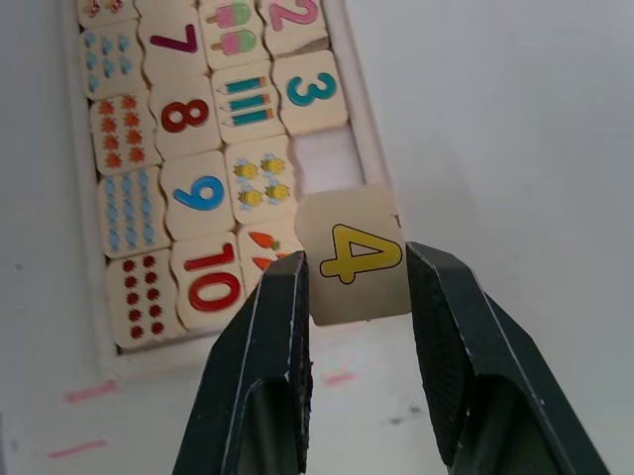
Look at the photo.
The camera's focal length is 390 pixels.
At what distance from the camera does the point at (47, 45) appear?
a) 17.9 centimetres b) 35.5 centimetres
a
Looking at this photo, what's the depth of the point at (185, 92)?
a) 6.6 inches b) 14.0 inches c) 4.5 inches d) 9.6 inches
a
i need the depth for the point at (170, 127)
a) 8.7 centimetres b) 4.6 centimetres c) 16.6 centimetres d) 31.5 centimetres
c
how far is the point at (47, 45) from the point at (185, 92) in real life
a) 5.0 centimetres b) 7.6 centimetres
b
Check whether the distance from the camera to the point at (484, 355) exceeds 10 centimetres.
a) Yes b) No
b
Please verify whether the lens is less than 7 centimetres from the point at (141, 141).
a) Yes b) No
b
